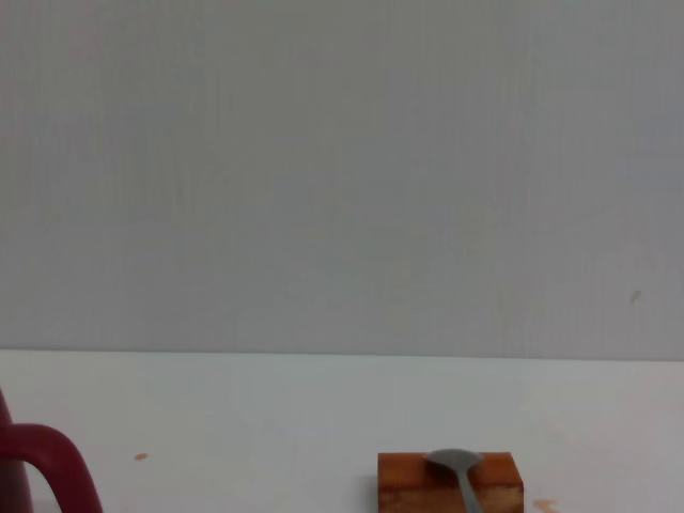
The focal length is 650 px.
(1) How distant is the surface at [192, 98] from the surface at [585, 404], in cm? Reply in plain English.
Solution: approx 32.1 cm
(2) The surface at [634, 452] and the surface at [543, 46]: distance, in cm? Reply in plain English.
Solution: Approximately 24.7 cm.
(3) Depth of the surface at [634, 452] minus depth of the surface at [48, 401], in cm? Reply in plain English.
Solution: Looks like -7.3 cm.
